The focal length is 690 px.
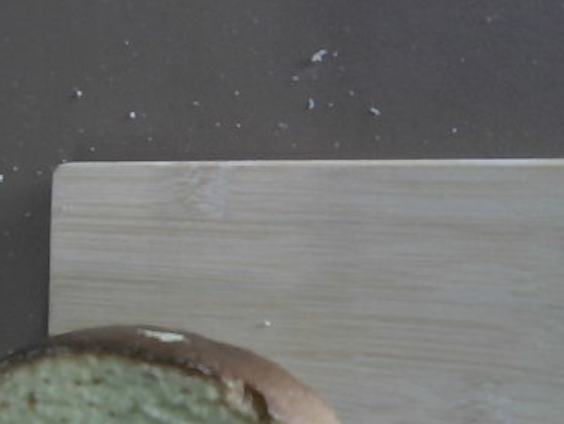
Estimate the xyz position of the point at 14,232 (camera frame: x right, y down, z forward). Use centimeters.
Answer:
(-9.3, 0.7, 23.3)

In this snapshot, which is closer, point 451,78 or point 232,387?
point 232,387

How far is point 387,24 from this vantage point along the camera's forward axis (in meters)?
0.205

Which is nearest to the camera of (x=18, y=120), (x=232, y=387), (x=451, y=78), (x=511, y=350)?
(x=232, y=387)

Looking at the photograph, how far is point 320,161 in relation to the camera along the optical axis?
193 millimetres

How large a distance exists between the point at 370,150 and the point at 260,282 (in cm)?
5.0

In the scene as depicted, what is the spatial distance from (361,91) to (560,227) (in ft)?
0.219

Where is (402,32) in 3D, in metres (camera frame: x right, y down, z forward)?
(0.034, -0.051, 0.204)

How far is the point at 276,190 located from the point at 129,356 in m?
0.067

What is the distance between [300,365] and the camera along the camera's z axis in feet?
0.619

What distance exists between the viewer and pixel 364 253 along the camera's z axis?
18.7cm

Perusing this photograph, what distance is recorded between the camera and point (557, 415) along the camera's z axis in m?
0.174

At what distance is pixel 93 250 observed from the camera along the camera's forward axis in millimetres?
207

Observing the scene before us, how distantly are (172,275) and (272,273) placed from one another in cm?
3.0

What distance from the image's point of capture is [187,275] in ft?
0.653

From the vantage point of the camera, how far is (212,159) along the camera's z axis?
0.708 feet

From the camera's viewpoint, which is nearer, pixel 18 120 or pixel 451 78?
pixel 451 78

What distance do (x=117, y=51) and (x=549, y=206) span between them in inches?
5.51

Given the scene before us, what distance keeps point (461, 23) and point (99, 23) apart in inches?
4.50

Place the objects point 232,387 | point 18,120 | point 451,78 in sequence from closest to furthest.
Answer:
point 232,387 → point 451,78 → point 18,120

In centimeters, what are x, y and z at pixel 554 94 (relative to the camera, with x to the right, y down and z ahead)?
(7.3, -3.1, 19.3)

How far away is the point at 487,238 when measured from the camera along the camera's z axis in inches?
7.09
